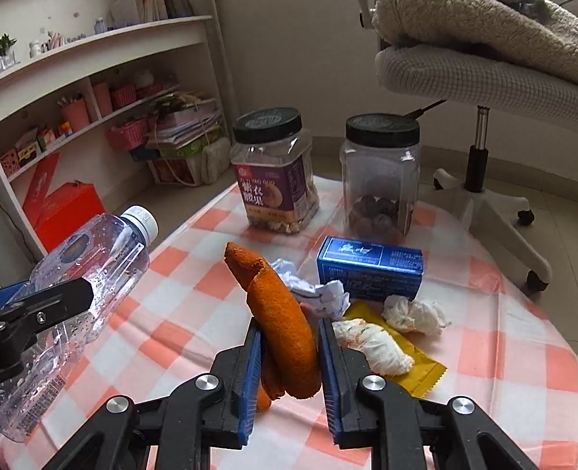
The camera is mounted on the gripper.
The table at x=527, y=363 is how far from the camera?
approximately 0.204 m
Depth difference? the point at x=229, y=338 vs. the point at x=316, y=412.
approximately 0.078 m
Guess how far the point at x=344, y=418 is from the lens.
approximately 0.065 m
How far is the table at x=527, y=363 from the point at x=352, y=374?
approximately 0.267 m
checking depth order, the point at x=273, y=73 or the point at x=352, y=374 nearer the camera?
the point at x=352, y=374
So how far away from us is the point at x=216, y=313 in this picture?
approximately 0.334 m
